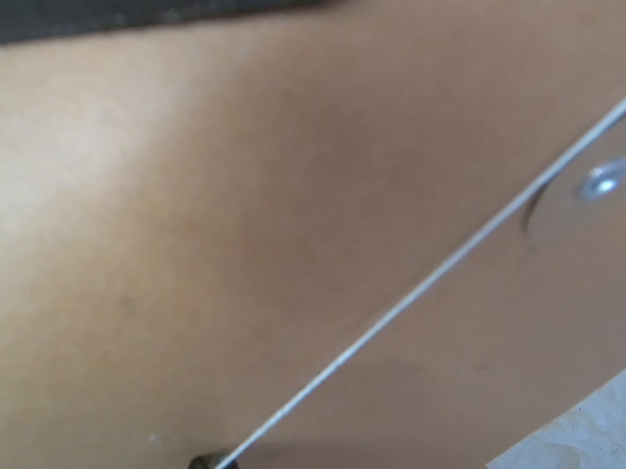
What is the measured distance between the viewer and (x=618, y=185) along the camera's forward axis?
0.083 m

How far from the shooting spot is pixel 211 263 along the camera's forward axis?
0.191ft

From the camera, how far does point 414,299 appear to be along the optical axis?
8.0cm

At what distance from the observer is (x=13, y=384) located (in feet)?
0.180

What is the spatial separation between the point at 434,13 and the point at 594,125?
0.035m

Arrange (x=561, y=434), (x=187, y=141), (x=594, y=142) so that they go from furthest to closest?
(x=561, y=434)
(x=594, y=142)
(x=187, y=141)

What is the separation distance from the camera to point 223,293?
0.204ft

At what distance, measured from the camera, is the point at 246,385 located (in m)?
0.076

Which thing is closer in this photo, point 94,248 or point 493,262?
point 94,248

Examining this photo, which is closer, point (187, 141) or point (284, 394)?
point (187, 141)

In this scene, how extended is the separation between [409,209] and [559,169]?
25mm

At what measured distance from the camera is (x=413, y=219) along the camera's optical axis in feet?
0.225

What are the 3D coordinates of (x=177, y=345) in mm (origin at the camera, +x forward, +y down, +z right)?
(64, 18, -24)

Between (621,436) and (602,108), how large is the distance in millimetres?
562

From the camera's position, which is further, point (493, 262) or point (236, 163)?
point (493, 262)

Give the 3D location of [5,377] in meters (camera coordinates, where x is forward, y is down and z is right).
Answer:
(0.054, 0.022, -0.051)

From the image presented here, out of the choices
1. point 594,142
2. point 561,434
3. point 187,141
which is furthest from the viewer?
point 561,434

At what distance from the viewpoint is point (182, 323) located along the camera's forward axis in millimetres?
62

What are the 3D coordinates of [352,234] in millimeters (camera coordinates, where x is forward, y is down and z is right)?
(65, 0, 5)

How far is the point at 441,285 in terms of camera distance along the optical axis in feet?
0.264
